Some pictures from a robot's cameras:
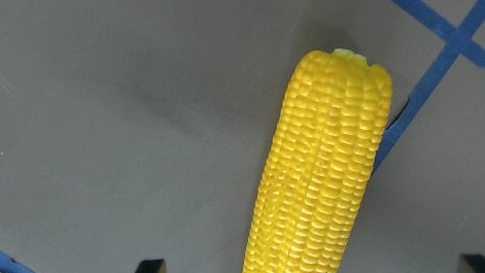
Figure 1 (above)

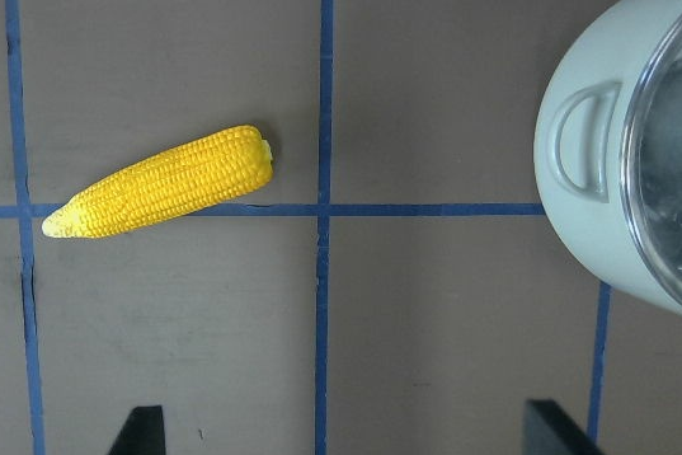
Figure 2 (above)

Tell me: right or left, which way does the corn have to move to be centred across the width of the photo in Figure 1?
Left

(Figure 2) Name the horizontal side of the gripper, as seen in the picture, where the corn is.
Left

